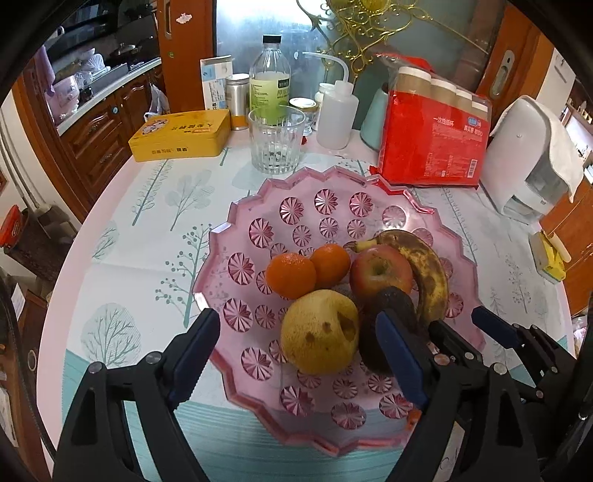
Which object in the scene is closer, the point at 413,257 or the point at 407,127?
the point at 413,257

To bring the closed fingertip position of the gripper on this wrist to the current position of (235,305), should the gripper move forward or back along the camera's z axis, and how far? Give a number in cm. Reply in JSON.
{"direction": "forward", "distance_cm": 5.0}

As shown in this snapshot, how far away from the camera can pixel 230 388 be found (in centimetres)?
12.4

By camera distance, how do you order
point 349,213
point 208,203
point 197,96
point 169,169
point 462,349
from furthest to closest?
point 197,96 > point 169,169 > point 208,203 > point 349,213 > point 462,349

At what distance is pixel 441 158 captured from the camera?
305 millimetres

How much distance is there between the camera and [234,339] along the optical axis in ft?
0.523

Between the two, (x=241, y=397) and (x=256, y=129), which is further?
(x=256, y=129)

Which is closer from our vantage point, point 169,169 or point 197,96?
point 169,169

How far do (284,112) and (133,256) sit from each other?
1.090 ft

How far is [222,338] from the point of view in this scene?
150 millimetres

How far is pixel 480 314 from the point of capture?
148 mm

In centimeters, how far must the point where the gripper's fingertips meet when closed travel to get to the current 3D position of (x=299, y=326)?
3.2

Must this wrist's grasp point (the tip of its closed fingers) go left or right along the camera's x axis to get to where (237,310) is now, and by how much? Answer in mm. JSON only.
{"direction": "left", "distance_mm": 47}

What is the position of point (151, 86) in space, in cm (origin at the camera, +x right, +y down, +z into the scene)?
(-98.7, -113.0, 102.0)

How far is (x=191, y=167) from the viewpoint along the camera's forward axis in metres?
0.331

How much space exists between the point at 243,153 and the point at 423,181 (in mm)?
311

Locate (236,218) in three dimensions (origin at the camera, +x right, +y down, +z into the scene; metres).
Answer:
(-0.054, -0.031, 0.204)

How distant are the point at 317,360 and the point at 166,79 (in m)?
0.624

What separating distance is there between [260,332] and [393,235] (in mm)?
169

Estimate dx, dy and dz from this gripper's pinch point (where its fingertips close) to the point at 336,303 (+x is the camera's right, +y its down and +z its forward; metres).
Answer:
(0.032, 0.005, 0.042)

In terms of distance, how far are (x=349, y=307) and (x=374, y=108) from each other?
37.8 centimetres

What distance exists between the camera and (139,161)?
0.335 meters

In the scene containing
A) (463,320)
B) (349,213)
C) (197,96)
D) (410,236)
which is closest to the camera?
(463,320)

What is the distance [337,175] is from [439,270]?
0.503ft

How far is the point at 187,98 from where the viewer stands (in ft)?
1.298

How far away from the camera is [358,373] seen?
183mm

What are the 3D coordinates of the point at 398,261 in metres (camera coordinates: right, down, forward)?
(0.098, 0.010, 0.200)
